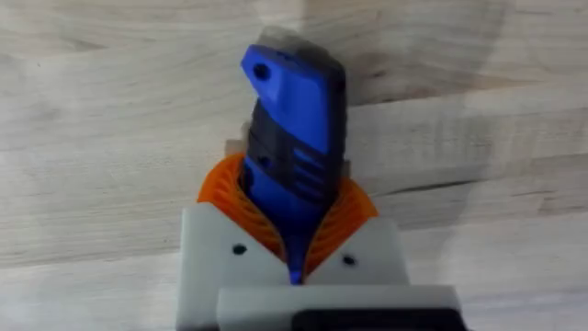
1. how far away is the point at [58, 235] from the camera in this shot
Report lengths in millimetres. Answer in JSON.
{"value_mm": 221}
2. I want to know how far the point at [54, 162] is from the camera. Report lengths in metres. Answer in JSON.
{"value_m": 0.194}
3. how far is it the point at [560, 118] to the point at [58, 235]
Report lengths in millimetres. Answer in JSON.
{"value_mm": 314}
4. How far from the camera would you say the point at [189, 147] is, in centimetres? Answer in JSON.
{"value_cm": 19.0}
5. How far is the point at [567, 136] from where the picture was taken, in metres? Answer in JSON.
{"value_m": 0.191}
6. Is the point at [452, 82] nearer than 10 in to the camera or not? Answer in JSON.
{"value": true}
